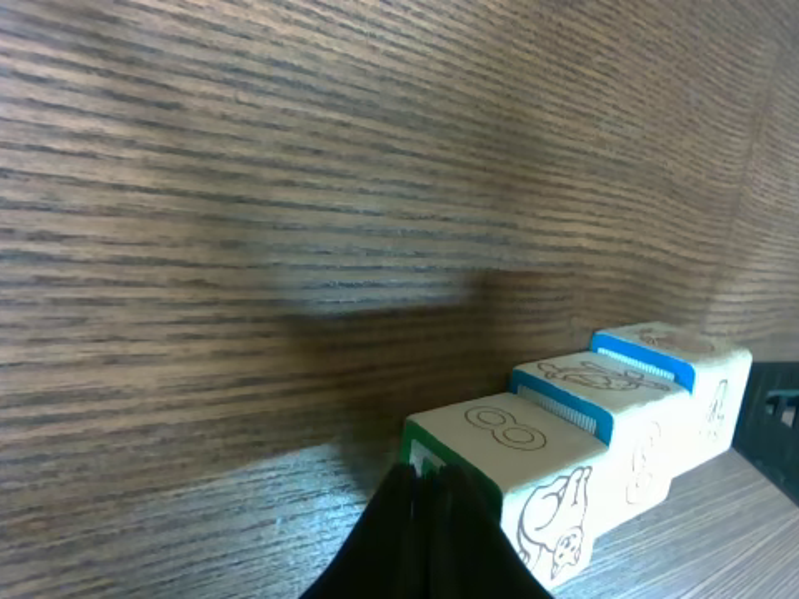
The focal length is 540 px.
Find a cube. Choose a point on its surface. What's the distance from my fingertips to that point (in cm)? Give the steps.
Where the fingertips would meet: at (429, 492), depth ≈ 9.5 cm
Cube: at (530, 455), depth ≈ 9.8 cm
Ahead = object depth - fingertip depth = 9.8 - 9.5 = 0.3 cm
Right of the fingertips ≈ 1.8 cm
Down from the fingertips ≈ -0.6 cm
Distance = sqrt(ahead^2 + right^2 + down^2) = sqrt(0.3^2 + 1.8^2 + (-0.6)^2) = 1.9 cm
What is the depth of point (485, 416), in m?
0.11
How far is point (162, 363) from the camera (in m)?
0.08
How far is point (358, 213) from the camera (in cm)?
9.6
